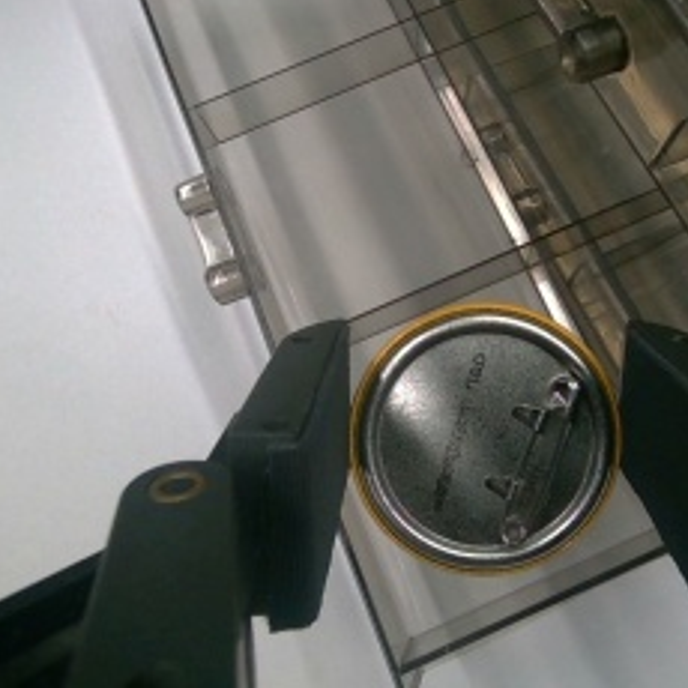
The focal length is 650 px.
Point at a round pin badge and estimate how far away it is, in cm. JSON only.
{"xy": [486, 438], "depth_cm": 8.6}
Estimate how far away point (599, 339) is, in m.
0.199
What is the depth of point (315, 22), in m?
0.236
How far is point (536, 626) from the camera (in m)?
0.177
